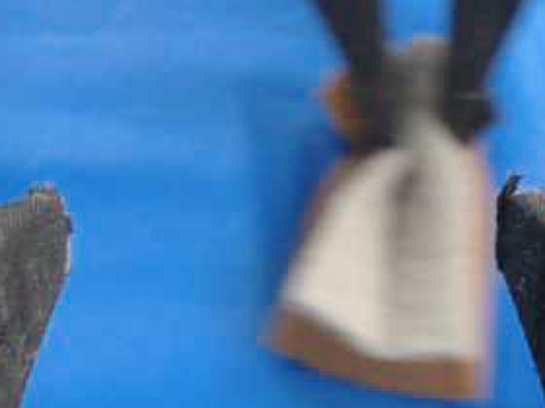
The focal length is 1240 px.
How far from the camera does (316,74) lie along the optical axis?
0.403 meters

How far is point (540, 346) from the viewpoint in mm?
149

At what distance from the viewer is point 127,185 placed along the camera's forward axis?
0.385 metres

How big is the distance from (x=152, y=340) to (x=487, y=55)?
13.0cm

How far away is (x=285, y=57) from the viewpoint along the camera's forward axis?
0.406m

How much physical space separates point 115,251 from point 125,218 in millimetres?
12

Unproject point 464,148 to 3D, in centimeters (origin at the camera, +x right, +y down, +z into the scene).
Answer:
(4.9, -1.4, 31.4)

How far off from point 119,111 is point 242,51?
45mm

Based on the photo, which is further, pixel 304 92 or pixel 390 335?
pixel 304 92

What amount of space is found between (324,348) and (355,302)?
0.074 ft

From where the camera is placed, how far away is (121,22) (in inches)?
16.40

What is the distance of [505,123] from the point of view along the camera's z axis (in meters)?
0.393

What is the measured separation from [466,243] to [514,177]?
0.250ft

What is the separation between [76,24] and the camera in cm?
41.7

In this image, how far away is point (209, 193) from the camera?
0.382 metres

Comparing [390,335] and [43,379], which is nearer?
[390,335]

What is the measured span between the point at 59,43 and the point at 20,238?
0.908 ft

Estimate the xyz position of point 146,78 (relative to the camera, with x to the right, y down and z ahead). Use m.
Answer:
(-0.041, -0.041, 0.404)

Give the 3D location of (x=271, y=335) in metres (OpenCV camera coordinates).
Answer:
(0.000, 0.038, 0.357)

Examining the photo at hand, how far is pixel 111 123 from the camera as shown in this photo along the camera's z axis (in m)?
0.397
